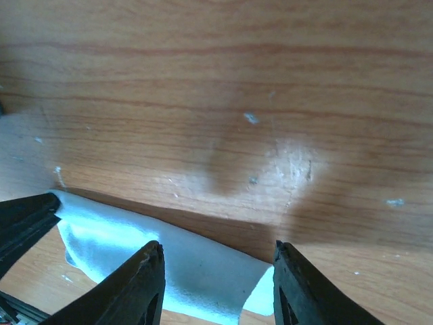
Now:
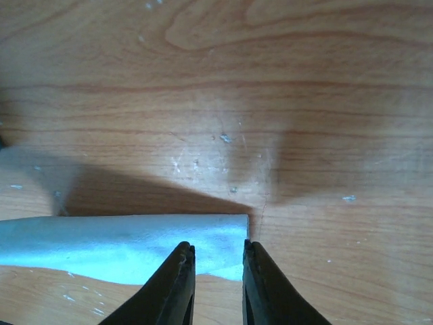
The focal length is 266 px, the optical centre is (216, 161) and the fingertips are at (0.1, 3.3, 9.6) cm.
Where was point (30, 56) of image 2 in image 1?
[33, 8]
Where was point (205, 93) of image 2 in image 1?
[231, 60]
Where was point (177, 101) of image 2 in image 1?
[196, 68]
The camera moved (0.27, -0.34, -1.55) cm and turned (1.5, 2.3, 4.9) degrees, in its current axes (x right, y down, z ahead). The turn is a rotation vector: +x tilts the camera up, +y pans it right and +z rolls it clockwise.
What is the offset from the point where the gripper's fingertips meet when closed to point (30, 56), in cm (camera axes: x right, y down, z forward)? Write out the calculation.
Match in image 1: (33, 8)
Lens distortion: small
With the camera's turn undone = (33, 8) rotated by (-1.5, -2.3, -4.9) degrees = (7, 30)
Shift in y = 30 - 56 = -26 px
Pixels from centre = 30 - 161 = -131 px
Depth = (focal length * move down - pixels from centre * move ahead) / shift = (266 * (-0.34) - (-131) * (-1.55)) / (-26) = (-90.44 - 203.05) / (-26) = -293.49 / (-26) = 11.3 cm
Right of the camera = (x - centre x) * depth / focal length = (30 - 216) * 11.3 / 266 = -7.9 cm
Down from the camera = (y - centre y) * depth / focal length = (56 - 161) * 11.3 / 266 = -4.5 cm
Offset = (right, down, depth) - fingertips = (-7.9, -4.5, 11.3) - (0.1, 3.3, 9.6) = (-8.0, -7.8, 1.7) cm
Would closing now pinch that exact spot? no
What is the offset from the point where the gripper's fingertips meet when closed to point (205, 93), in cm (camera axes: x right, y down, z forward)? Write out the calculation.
Match in image 1: (231, 60)
Lens distortion: small
With the camera's turn undone = (231, 60) rotated by (-1.5, -2.3, -4.9) degrees = (212, 68)
Shift in y = 68 - 93 = -25 px
Pixels from centre = 68 - 161 = -93 px
Depth = (focal length * move down - pixels from centre * move ahead) / shift = (266 * (-0.34) - (-93) * (-1.55)) / (-25) = (-90.44 - 144.15) / (-25) = -234.59 / (-25) = 9.4 cm
Right of the camera = (x - centre x) * depth / focal length = (205 - 216) * 9.4 / 266 = -0.4 cm
Down from the camera = (y - centre y) * depth / focal length = (93 - 161) * 9.4 / 266 = -2.4 cm
Offset = (right, down, depth) - fingertips = (-0.4, -2.4, 9.4) - (0.1, 3.3, 9.6) = (-0.5, -5.7, -0.2) cm
Would closing now pinch that exact spot? no
